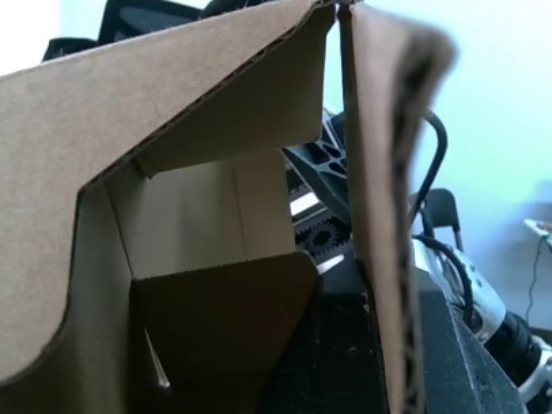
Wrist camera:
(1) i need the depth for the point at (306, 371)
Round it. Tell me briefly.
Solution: About 7 centimeters.
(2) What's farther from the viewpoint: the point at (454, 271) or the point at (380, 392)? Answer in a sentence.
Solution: The farther one is the point at (454, 271).
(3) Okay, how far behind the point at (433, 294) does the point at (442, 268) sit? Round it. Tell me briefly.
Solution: Around 29 centimeters, I think.
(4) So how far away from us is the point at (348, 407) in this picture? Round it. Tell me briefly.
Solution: Maybe 6 centimeters.
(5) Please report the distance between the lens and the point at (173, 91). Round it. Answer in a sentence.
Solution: That's 6 centimeters.
